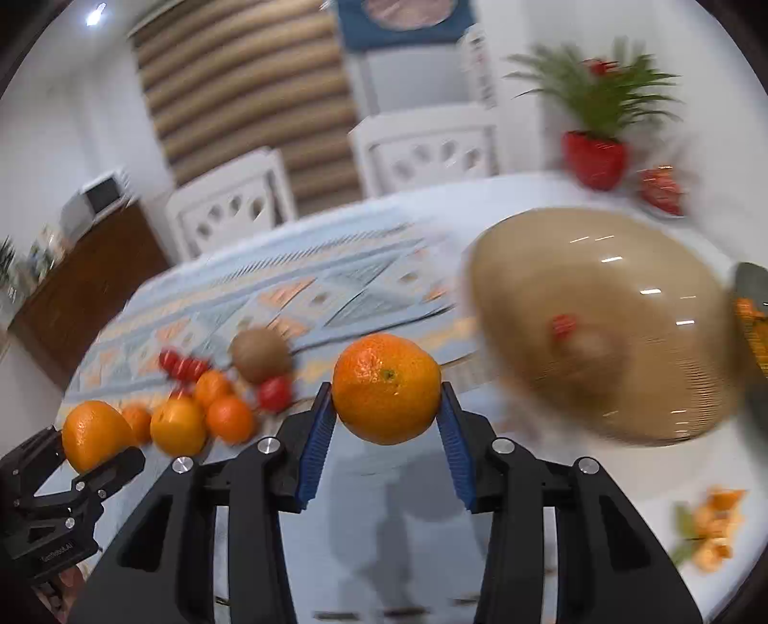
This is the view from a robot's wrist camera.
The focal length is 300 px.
- Tell me the coordinates of the tangerine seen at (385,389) in the camera's frame of reference, where the axes are x right, y down, z forward, in cm.
= (0.0, 2.5, 10.1)
- camera frame is x right, y down, z forward. where is the kiwi, in cm?
= (-10.2, 2.9, 22.8)
